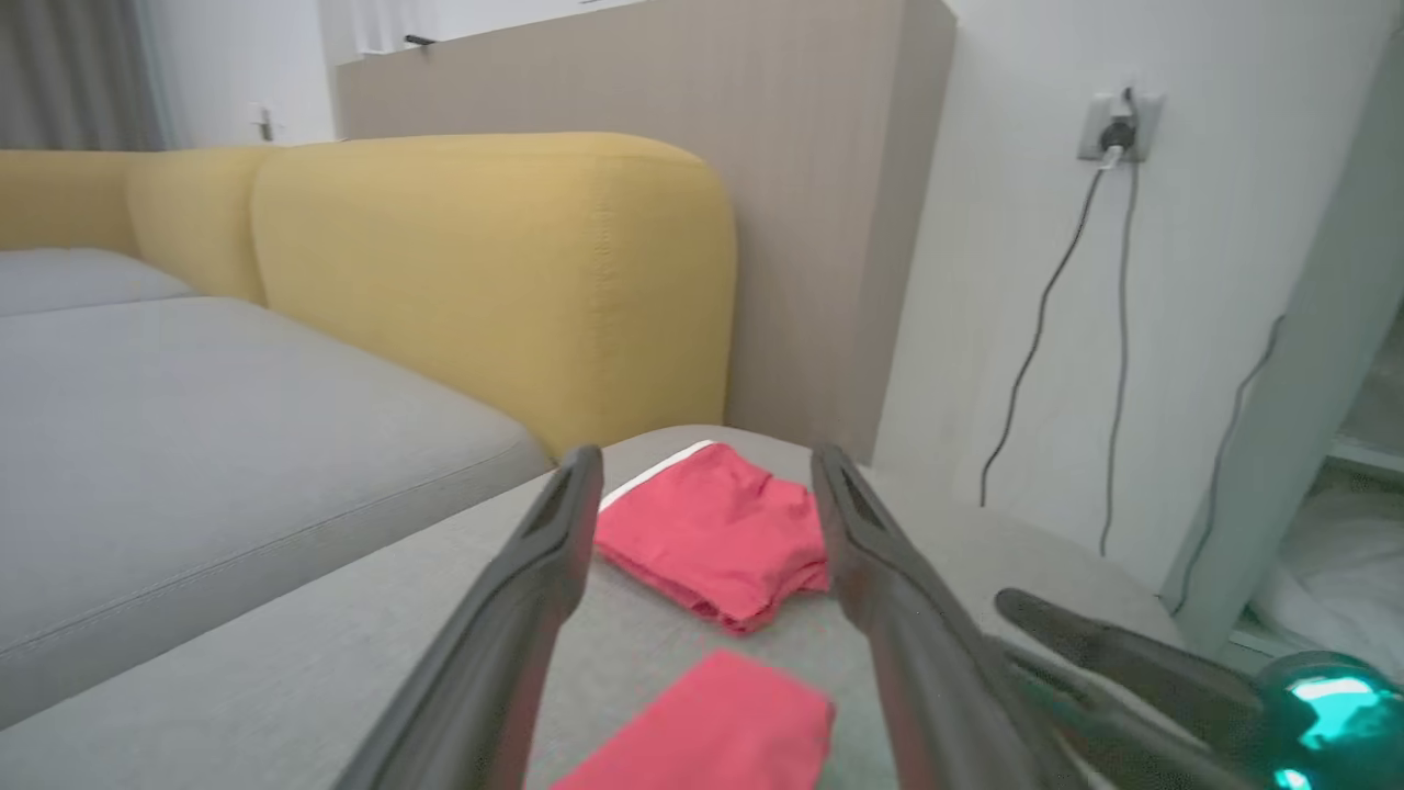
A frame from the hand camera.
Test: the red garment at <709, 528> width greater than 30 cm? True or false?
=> false
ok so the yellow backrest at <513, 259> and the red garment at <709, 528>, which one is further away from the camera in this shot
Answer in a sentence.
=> Between the yellow backrest at <513, 259> and the red garment at <709, 528>, the one lying at greater depth is the yellow backrest.
